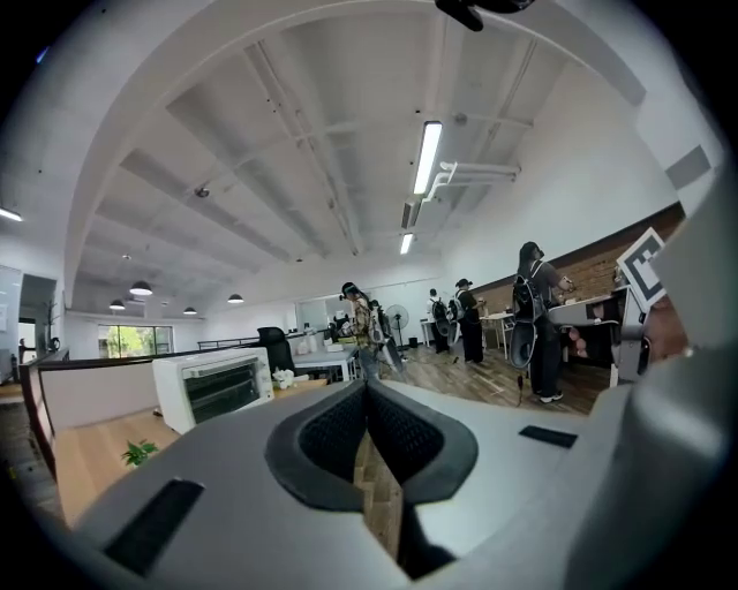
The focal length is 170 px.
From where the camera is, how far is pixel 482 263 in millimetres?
3160

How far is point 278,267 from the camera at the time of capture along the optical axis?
17.539 ft

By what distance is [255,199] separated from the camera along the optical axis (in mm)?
2691

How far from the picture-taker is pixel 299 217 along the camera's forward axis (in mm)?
3485

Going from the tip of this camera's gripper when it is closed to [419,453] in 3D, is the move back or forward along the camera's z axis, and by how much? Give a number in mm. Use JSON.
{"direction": "back", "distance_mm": 52}

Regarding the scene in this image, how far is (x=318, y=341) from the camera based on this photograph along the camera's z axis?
8.424ft

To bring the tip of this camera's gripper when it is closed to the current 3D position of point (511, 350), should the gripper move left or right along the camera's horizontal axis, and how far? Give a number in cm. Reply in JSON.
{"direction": "right", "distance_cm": 145.7}

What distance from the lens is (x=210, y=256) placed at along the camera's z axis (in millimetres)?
3725

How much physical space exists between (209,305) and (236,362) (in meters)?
6.540

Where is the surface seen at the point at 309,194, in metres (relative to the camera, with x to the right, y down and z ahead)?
(-0.979, -1.864, 2.823)

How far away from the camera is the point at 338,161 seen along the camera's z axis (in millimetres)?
2161

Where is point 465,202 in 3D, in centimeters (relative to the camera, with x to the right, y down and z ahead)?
(200.3, -186.4, 290.1)

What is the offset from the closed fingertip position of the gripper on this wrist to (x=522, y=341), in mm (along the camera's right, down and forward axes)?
(1553, 391, 1216)

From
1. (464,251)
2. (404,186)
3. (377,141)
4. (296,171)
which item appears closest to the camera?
(377,141)

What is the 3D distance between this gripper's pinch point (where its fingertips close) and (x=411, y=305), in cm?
517.9

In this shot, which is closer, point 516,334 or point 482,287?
point 516,334

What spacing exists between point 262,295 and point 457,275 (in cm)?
579.0

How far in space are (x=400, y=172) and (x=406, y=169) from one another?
4.01 inches

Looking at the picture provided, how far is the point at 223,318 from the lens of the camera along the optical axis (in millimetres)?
4816

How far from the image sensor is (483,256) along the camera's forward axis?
309.0 centimetres

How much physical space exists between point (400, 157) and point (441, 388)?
3.344 meters

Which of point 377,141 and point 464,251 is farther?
point 464,251

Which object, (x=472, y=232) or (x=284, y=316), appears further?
(x=284, y=316)

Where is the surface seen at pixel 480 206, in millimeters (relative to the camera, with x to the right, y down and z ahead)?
(2332, -1799, 2874)

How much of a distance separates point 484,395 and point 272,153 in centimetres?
409.3

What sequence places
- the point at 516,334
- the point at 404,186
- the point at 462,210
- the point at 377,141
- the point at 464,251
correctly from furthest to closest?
the point at 464,251 > the point at 462,210 > the point at 404,186 > the point at 377,141 > the point at 516,334

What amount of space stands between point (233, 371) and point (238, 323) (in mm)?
5609
